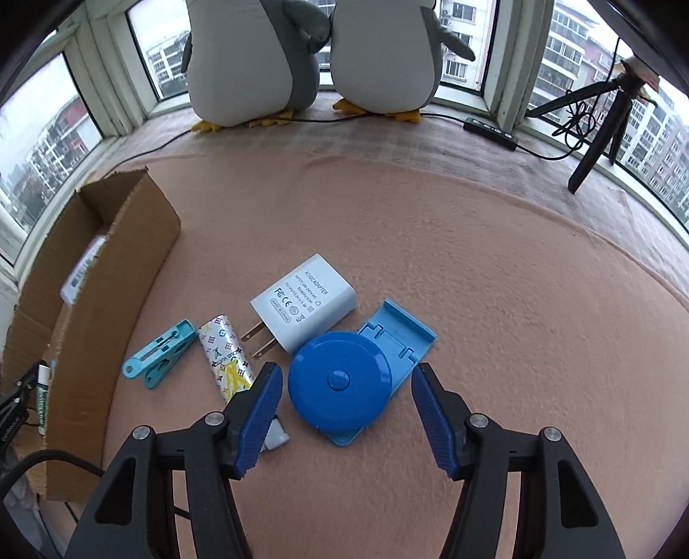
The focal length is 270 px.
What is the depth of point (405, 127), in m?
0.247
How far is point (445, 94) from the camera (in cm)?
26.4
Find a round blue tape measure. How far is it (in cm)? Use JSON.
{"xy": [340, 383], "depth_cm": 11.9}
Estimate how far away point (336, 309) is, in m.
0.135
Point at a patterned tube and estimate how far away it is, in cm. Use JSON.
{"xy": [224, 357], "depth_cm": 13.4}
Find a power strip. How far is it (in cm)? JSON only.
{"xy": [491, 129], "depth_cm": 23.5}
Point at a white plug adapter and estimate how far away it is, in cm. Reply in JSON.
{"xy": [306, 301], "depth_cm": 13.3}
